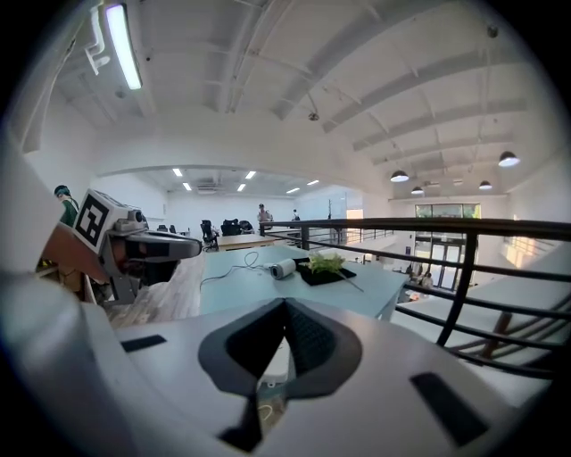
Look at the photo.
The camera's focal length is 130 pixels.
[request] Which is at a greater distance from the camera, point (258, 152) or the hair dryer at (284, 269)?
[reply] point (258, 152)
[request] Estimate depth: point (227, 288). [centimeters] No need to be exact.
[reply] about 49cm
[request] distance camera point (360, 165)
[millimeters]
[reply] about 4415mm
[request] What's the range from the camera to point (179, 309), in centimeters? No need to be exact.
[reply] about 127cm
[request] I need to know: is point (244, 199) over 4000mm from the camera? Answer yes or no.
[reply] yes
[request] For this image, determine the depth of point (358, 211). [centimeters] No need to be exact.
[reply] about 525cm
